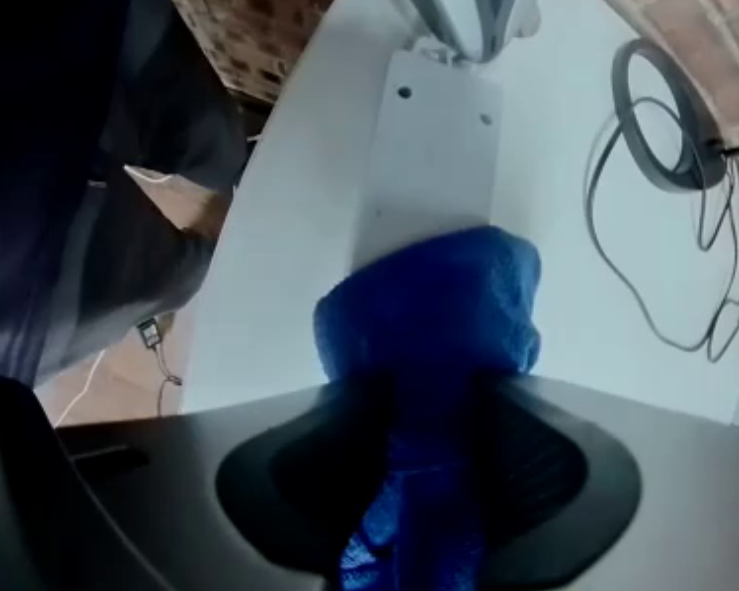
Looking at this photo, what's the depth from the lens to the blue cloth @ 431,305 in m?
It's about 0.105 meters away.
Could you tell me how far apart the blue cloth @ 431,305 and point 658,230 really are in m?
My estimate is 0.238 meters.
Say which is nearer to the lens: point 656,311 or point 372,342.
point 372,342
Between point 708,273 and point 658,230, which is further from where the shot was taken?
Point 708,273, by depth.
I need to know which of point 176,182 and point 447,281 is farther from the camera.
Looks like point 176,182.
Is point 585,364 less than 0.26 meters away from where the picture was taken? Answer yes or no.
Yes
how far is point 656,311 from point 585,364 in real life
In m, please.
The distance is about 0.101 meters.
